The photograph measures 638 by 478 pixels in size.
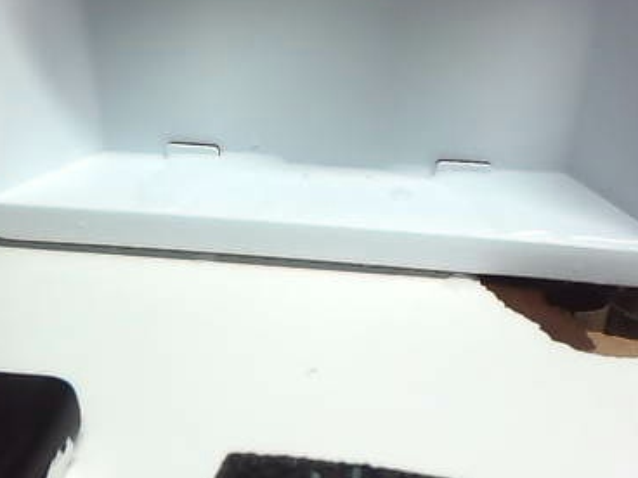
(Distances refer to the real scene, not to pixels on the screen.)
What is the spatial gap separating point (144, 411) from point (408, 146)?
0.13 metres

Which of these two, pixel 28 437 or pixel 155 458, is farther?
pixel 155 458

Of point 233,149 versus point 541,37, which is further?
point 233,149

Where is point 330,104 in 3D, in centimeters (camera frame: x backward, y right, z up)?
(-27.5, 0.4, 4.6)

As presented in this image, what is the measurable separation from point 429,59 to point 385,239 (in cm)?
6.2

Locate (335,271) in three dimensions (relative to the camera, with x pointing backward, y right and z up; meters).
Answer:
(-0.258, 0.005, -0.011)

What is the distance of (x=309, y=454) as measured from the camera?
0.622 ft

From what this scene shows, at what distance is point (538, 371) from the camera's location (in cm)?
21.4

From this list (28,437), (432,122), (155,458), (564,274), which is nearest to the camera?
(28,437)

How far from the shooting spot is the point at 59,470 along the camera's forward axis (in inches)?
7.03

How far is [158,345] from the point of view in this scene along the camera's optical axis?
9.17 inches

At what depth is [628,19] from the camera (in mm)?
233

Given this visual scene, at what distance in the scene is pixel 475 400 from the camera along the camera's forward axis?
0.668ft

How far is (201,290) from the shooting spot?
0.836 feet

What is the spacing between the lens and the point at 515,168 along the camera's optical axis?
278 mm

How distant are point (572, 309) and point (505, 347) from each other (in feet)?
0.10

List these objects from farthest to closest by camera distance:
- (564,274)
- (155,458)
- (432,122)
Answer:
(432,122) > (564,274) > (155,458)

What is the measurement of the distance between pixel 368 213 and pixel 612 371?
0.299ft

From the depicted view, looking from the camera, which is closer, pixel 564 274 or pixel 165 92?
pixel 564 274

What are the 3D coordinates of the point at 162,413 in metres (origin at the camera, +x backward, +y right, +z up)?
(-0.207, -0.042, -0.046)

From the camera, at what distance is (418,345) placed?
225mm

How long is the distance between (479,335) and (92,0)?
0.17m

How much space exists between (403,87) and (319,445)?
0.428 feet
